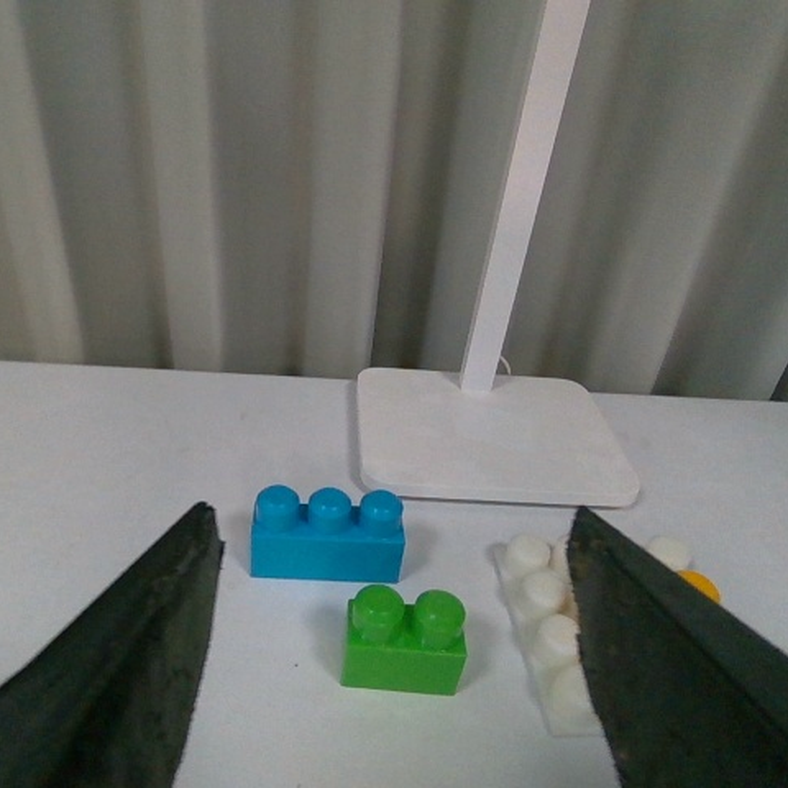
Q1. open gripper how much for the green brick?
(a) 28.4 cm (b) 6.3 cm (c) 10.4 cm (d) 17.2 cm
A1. b

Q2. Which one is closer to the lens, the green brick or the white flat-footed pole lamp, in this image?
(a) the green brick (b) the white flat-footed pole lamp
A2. a

